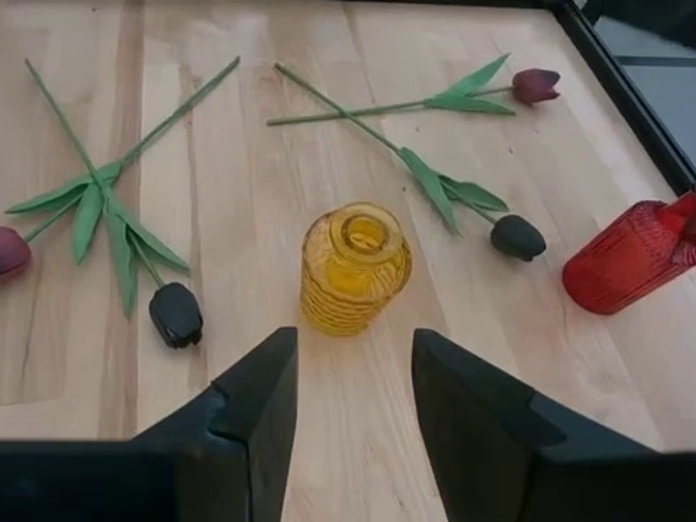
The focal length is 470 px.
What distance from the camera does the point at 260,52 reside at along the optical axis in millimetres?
507

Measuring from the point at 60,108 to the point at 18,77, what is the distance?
6.0cm

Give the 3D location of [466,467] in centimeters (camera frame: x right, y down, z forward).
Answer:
(1.9, 3.4, 7.8)

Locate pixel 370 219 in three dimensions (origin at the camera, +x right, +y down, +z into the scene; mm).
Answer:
(13, -26, 296)

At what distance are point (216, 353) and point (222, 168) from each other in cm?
17.2

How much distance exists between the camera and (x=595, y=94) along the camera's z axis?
1.912ft

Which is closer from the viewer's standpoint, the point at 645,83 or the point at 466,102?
the point at 466,102

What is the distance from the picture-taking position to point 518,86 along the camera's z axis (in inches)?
21.22

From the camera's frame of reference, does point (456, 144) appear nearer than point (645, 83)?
Yes

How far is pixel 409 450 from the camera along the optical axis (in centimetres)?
32.4

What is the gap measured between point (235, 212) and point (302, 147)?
0.100 m

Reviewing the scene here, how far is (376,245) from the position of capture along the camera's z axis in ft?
0.945

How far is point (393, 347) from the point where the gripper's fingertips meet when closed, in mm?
258

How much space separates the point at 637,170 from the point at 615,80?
0.132m

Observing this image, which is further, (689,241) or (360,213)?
(689,241)

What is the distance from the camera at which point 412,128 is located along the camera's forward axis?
49.2 centimetres

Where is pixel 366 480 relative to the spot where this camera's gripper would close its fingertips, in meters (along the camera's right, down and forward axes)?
(0.009, 0.125, 0.199)

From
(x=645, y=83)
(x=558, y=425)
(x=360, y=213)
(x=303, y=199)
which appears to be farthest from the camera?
(x=645, y=83)

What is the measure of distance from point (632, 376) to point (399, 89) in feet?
1.160

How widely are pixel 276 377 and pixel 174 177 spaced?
0.366 metres

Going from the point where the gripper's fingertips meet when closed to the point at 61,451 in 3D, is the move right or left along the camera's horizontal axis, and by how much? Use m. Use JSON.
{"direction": "left", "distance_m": 0.024}

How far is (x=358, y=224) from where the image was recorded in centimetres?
29.3

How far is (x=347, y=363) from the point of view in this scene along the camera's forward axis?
348 mm

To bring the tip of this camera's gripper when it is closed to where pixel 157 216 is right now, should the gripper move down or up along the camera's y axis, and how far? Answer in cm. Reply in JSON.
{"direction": "up", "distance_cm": 5.6}

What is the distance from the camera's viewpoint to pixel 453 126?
504 mm

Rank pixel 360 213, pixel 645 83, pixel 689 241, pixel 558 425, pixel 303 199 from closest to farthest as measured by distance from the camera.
pixel 558 425
pixel 360 213
pixel 689 241
pixel 303 199
pixel 645 83

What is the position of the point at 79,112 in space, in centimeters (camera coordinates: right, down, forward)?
(-25.0, -13.8, 41.7)
